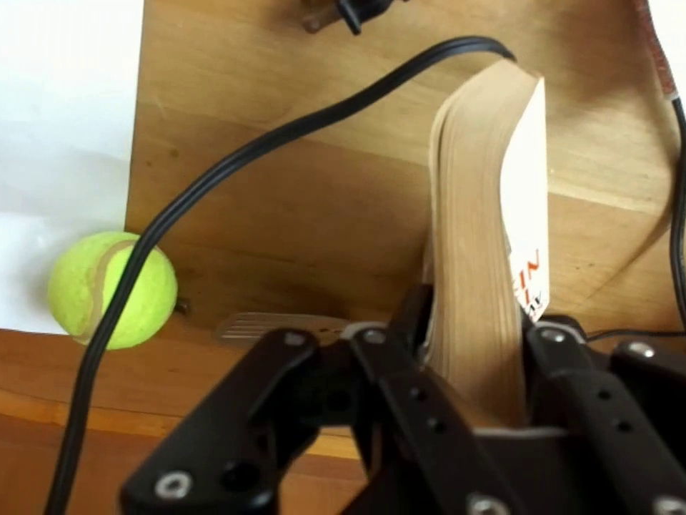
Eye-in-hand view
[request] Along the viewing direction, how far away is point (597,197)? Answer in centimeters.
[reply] 27.3 centimeters
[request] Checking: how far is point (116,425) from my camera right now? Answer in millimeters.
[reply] 413 millimeters
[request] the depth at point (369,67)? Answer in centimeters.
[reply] 23.2 centimeters
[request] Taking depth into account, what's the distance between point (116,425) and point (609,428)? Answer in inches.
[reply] 16.0 inches
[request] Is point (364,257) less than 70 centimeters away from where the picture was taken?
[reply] yes
